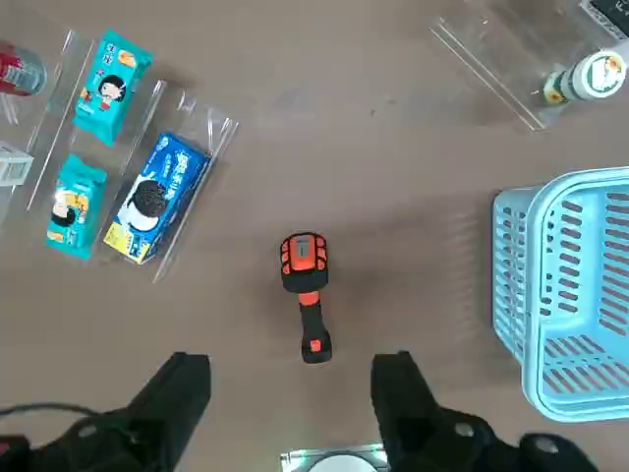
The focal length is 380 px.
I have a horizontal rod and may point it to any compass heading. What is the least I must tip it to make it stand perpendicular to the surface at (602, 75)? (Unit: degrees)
87
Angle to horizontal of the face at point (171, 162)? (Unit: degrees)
2
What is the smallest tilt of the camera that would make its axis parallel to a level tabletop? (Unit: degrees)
78
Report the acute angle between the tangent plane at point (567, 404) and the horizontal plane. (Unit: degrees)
78
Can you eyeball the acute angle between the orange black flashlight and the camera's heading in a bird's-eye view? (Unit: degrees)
2
